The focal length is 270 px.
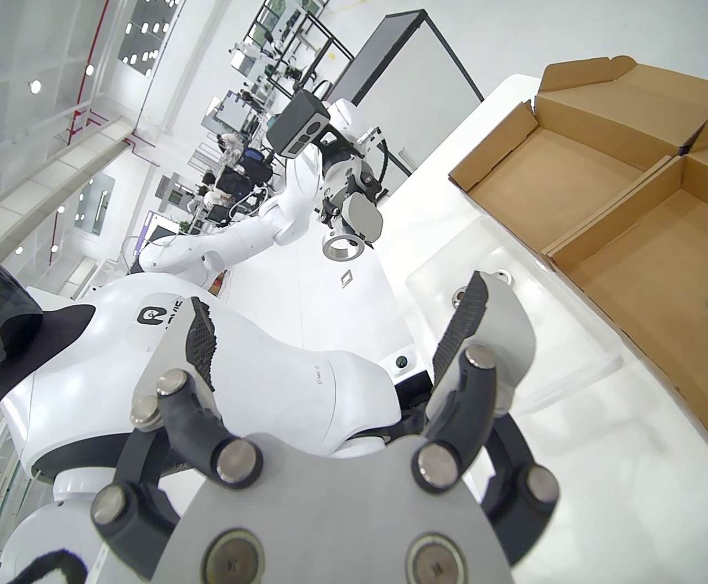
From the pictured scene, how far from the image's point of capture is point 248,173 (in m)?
2.943

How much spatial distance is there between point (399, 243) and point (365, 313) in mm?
1116

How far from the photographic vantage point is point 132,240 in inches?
205.07

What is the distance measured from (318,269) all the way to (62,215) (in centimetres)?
525.2

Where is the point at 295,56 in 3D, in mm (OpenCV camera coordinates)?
(-586, -3102, 3566)

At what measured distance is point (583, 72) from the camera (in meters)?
0.491

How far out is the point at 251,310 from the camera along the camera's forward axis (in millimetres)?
3552

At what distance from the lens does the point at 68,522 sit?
0.784 ft

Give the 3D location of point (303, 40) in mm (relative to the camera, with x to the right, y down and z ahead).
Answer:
(-453, -3179, 3374)

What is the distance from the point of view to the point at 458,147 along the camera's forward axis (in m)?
0.733

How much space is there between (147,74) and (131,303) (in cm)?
603.6

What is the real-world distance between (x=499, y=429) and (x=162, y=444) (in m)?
0.101

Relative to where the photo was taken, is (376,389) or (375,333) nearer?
(376,389)

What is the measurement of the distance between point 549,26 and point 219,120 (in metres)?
4.128

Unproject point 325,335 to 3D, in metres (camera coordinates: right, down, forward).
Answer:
(-0.114, 0.446, 2.137)

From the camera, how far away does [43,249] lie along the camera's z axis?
4459 mm

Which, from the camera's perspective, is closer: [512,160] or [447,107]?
[512,160]

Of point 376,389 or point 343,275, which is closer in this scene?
point 376,389

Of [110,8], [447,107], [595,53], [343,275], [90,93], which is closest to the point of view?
[447,107]

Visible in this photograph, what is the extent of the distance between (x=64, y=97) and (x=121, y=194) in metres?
1.729

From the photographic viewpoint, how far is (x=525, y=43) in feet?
5.082

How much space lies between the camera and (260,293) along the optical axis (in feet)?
11.775

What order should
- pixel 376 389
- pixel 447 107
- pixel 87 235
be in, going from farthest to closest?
pixel 87 235 → pixel 447 107 → pixel 376 389
